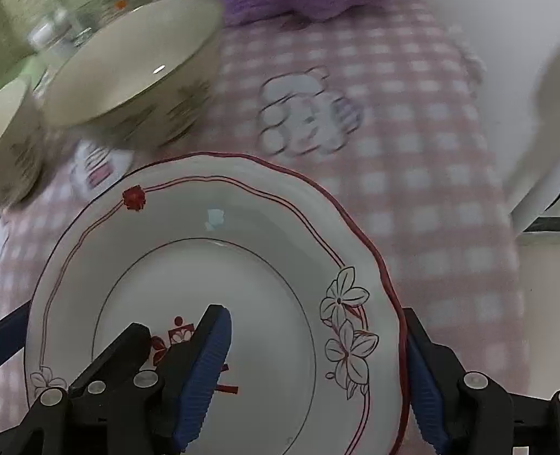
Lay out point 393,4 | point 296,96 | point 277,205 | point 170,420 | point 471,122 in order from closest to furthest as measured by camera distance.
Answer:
point 170,420 < point 277,205 < point 471,122 < point 296,96 < point 393,4

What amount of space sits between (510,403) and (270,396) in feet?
0.31

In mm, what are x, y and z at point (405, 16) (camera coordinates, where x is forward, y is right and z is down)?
(236, 105, -185)

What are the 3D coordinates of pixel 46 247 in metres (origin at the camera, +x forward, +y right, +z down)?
(0.203, -0.172, 0.014)

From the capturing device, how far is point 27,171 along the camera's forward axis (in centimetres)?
20.4

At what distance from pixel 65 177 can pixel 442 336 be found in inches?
10.98

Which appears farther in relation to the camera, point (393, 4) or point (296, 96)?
point (393, 4)

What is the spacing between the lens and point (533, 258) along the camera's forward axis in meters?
0.79

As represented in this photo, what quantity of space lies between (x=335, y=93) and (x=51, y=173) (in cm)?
23.8

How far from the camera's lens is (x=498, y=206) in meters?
0.15

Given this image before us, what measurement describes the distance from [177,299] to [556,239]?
1.11 meters

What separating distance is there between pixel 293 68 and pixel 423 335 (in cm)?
20.3

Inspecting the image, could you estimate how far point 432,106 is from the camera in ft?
0.61

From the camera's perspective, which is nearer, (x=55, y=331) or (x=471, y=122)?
(x=55, y=331)

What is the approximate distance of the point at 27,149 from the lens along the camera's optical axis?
0.639ft

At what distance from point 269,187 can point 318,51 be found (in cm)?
15.6

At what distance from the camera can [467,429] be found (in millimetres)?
58

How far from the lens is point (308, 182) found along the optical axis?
0.422ft

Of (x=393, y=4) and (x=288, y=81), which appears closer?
(x=288, y=81)

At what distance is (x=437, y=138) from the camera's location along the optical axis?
175 millimetres

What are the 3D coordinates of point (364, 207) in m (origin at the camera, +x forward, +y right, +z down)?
(0.166, 0.042, -0.010)

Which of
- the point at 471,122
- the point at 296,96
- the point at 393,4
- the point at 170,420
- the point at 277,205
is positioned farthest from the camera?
the point at 393,4

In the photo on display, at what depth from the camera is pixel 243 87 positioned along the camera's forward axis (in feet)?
0.74
